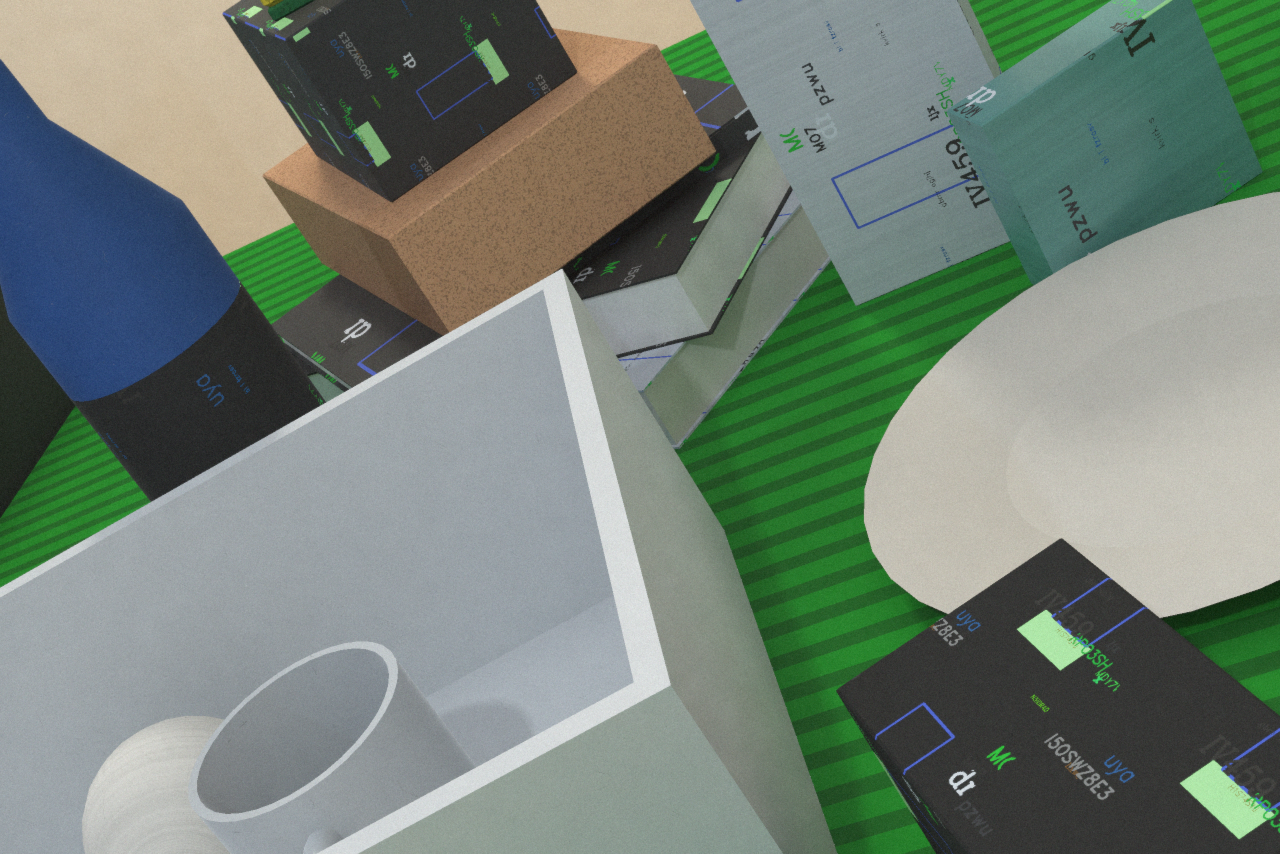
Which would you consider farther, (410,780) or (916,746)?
(410,780)

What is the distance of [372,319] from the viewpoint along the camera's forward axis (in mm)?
865

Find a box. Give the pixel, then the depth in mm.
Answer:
(402, 77), 788 mm

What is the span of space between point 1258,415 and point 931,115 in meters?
0.209

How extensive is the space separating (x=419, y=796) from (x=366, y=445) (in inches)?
6.43

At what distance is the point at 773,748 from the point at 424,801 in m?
0.125

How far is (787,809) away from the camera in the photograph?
507 millimetres

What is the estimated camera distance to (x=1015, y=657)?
459 mm

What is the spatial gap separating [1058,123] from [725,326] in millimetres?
173

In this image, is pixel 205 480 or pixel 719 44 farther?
pixel 719 44

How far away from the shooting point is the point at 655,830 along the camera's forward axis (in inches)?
17.95

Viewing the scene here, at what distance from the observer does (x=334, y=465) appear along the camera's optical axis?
2.242ft

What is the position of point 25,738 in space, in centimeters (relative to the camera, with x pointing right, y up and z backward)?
(-22.2, -11.3, -71.4)

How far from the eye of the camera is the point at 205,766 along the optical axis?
57.9 cm

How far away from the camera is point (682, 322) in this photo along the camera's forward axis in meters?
0.790

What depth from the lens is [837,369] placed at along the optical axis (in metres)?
0.778

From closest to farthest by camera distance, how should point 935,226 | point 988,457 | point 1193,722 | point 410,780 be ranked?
1. point 1193,722
2. point 410,780
3. point 988,457
4. point 935,226

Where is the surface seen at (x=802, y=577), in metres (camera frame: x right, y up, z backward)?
(0.055, -0.051, -0.673)
